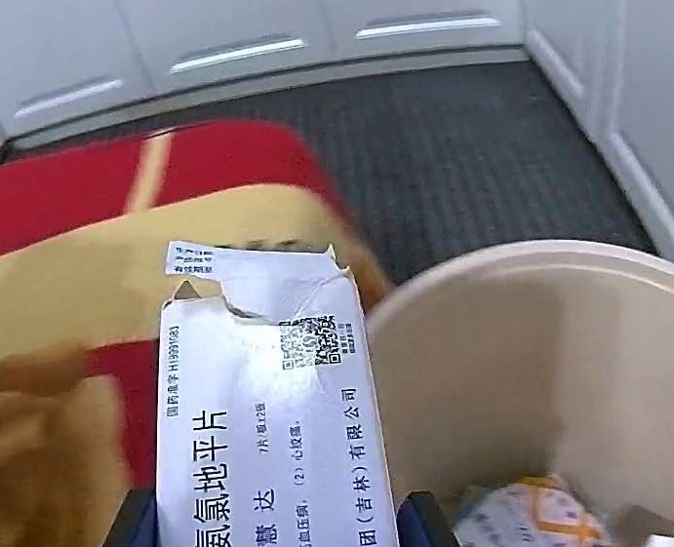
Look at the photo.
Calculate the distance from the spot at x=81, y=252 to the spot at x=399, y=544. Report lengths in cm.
23.1 centimeters
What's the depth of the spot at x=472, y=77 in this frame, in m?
1.385 meters
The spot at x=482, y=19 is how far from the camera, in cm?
134.0 centimeters
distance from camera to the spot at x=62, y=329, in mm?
241 millimeters
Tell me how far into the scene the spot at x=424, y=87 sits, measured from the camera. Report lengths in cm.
137.2 centimeters
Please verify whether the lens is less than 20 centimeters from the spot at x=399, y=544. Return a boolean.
true
